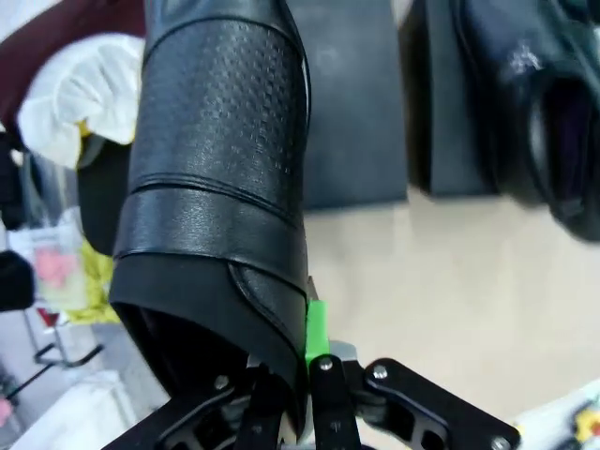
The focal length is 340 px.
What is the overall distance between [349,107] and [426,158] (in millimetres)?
94

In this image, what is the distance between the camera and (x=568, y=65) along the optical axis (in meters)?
0.17

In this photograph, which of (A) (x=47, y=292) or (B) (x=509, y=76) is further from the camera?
(A) (x=47, y=292)

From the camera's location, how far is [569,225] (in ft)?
0.85

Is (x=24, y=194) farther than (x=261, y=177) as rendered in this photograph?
Yes

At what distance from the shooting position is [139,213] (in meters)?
0.10

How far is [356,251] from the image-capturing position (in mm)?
377

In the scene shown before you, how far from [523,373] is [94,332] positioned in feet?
5.49

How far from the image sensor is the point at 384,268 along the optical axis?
1.245ft

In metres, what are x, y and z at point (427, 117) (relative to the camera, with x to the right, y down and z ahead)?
(0.117, -0.106, 0.293)

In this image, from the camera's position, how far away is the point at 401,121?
28.0 cm

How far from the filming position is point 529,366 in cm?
40.1

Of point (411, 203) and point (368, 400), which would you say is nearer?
point (368, 400)

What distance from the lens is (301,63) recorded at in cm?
13.2

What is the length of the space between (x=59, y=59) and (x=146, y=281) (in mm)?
729

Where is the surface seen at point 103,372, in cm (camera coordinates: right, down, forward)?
(-99.8, 71.5, 140.6)

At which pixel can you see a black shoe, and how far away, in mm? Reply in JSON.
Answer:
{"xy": [220, 187], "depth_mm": 100}

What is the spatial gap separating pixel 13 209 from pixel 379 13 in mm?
1567

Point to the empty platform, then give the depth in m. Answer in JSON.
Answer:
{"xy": [356, 112], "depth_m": 0.276}
